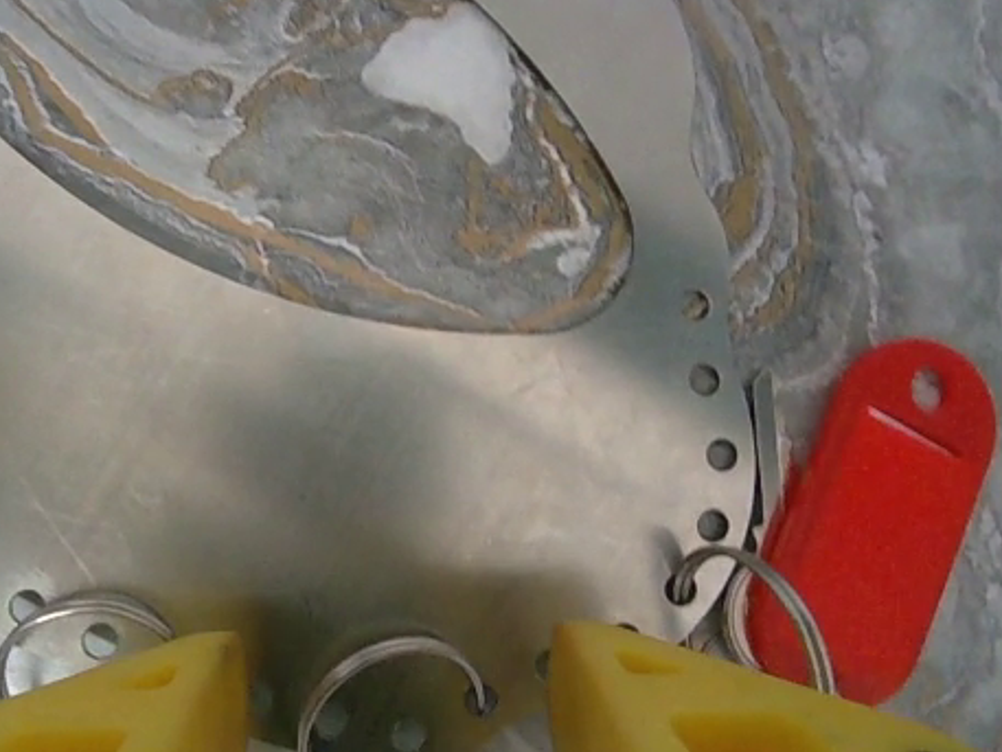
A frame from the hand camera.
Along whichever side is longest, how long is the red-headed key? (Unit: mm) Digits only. 41
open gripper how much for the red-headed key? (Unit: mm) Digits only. 22
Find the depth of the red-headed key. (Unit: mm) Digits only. 106
